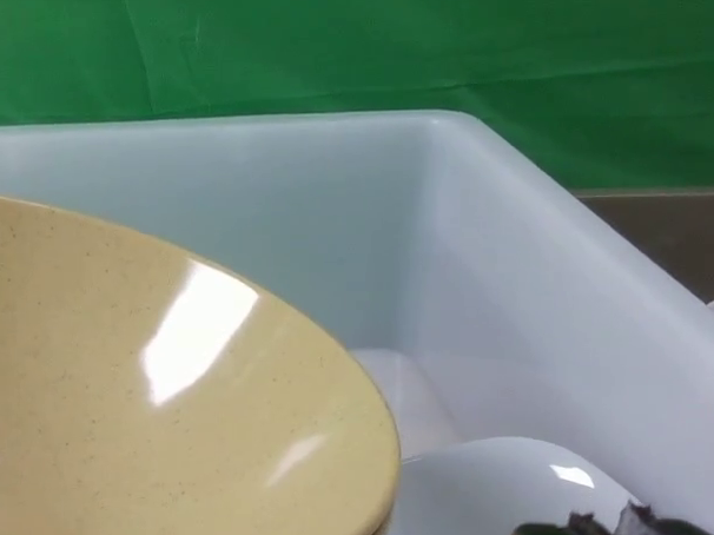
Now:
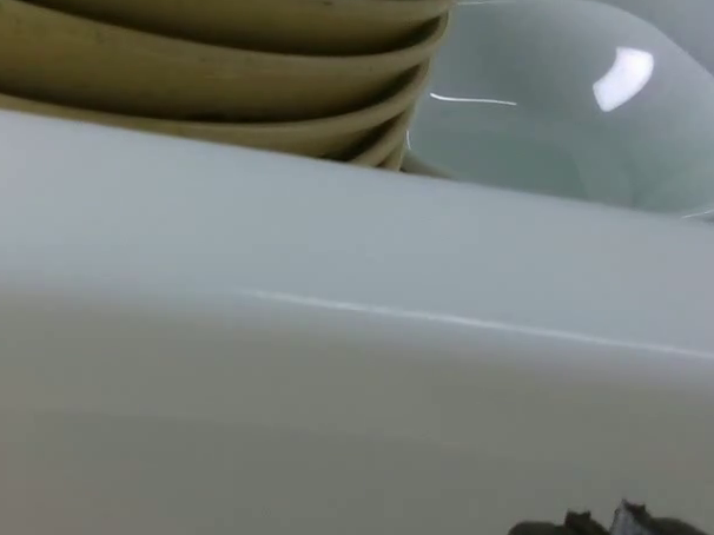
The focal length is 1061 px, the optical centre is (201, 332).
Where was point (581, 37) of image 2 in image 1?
[511, 467]
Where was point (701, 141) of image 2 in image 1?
out of view
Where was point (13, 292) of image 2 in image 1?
out of view
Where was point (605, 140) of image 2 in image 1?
out of view
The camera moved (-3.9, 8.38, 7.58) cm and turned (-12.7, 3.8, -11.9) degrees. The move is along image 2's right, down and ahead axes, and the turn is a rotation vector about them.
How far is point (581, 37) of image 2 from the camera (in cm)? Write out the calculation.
Match in image 1: (511, 467)
Lens distortion: small
Without the rotation = (511, 467) rotated by (12.7, -3.8, 11.9) degrees = (424, 284)
Disparity in y = 284 - 37 = 247 px
Pixels from centre = 284 - 332 = -48 px
Depth = (focal length × move down - pixels from centre × move ahead) / disparity = (1061 × 8.38 - (-48) × 7.58) / 247 = (8891.18 - (-363.84)) / 247 = 9255.02 / 247 = 37.5 cm
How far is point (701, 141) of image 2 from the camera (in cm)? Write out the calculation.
Match in image 1: out of view, so can't triangulate
Depth by eye ≈ 33.6 cm
